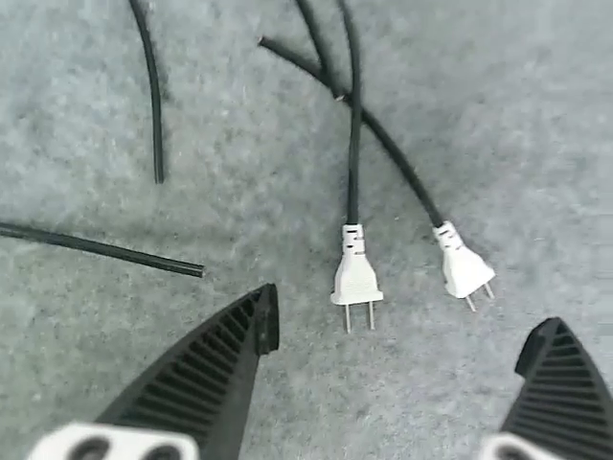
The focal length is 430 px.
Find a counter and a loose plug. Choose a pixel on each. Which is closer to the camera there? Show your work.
Counter: pixel (536, 115), depth: about 23.7 cm
Loose plug: pixel (356, 278), depth: about 21.3 cm
Depths: 21.3 < 23.7
Closer to the camera: loose plug
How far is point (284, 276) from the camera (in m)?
0.21
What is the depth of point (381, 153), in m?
0.21
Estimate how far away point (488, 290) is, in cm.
24.2
